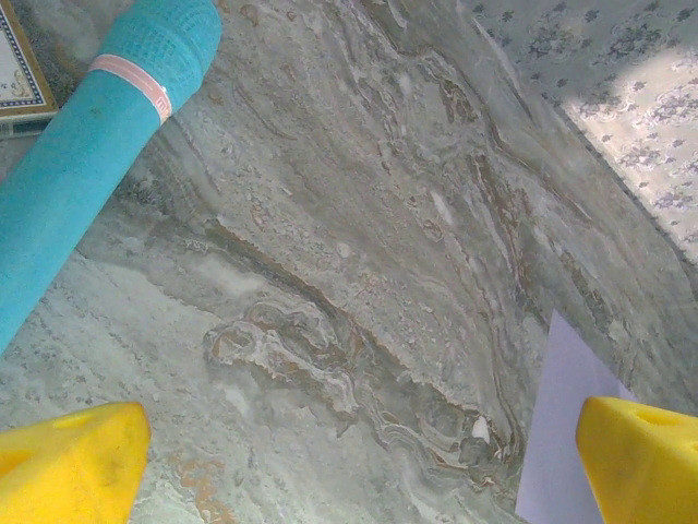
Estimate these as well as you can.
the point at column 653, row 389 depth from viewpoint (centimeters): 54.3
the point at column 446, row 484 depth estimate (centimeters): 29.8
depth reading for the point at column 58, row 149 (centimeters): 16.8
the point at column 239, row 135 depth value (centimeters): 25.8
